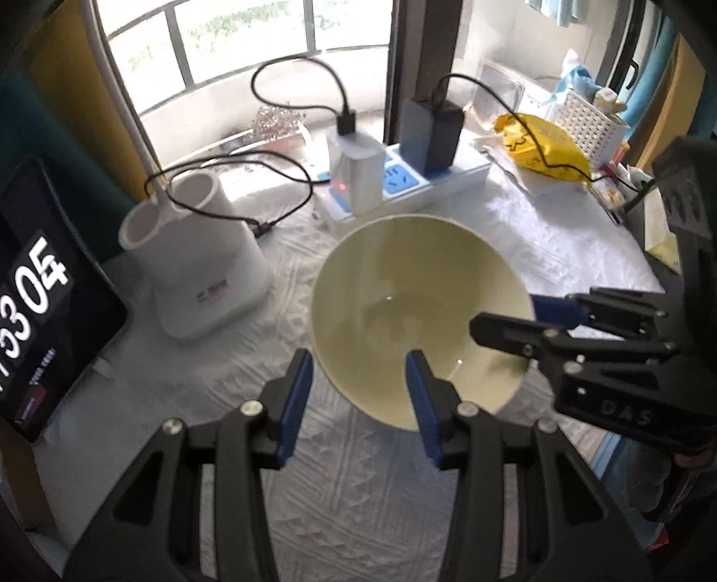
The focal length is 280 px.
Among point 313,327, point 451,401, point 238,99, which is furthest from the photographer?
point 238,99

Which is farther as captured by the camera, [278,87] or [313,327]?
[278,87]

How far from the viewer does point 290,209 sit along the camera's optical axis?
0.775 feet

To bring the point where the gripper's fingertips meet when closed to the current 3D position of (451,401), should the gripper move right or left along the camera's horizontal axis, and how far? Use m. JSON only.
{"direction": "right", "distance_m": 0.032}

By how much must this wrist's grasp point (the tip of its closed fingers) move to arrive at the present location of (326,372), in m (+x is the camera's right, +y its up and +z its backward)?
(-0.012, -0.001, 0.018)

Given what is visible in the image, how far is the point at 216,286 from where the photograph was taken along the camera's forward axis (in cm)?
19.3

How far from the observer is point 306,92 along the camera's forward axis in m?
1.28

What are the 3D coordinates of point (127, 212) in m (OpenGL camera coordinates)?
(-0.199, 0.067, -0.171)

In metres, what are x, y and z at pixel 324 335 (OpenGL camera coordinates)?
(-0.015, -0.023, -0.134)

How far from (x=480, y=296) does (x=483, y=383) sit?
5.6 centimetres

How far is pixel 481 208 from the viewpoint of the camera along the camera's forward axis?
0.24 m

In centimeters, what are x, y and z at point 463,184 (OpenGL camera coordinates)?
(10.7, 10.5, -24.6)

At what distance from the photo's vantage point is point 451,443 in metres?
0.07

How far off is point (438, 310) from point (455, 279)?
25 mm

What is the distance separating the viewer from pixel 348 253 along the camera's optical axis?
0.15 m

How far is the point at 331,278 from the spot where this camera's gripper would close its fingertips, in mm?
45

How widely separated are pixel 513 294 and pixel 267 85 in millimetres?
1674

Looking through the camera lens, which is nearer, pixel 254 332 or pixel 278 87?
pixel 254 332

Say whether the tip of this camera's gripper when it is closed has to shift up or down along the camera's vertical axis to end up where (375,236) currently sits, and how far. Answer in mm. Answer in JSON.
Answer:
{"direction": "up", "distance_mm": 65}

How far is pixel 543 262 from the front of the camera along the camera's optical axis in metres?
0.22

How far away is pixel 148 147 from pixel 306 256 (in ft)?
0.59

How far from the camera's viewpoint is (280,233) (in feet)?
0.75

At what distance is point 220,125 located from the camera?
4.015 ft

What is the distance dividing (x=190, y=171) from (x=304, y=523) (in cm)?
26.8

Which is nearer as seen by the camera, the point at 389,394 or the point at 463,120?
the point at 389,394

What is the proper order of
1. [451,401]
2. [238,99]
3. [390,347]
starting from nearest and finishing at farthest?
[451,401]
[390,347]
[238,99]

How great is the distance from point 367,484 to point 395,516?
0.03m
